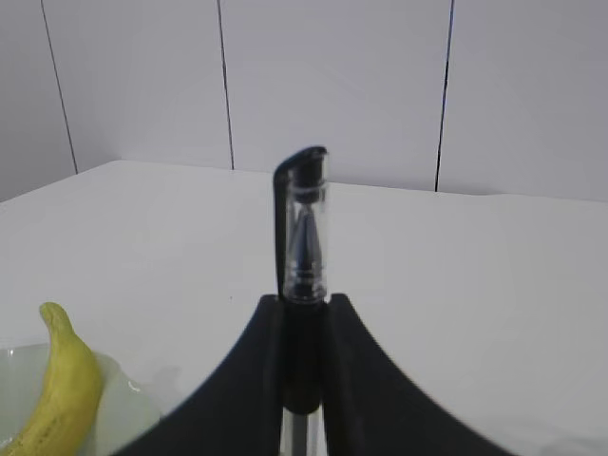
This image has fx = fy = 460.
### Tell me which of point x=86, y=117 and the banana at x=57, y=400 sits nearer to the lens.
banana at x=57, y=400

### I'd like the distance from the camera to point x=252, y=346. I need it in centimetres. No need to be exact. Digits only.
9

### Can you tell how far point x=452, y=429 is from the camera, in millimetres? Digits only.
65

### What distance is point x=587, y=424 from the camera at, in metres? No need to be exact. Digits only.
0.34

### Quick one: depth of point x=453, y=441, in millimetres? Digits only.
61

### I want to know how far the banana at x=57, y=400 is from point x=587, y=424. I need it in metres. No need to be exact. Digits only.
0.36

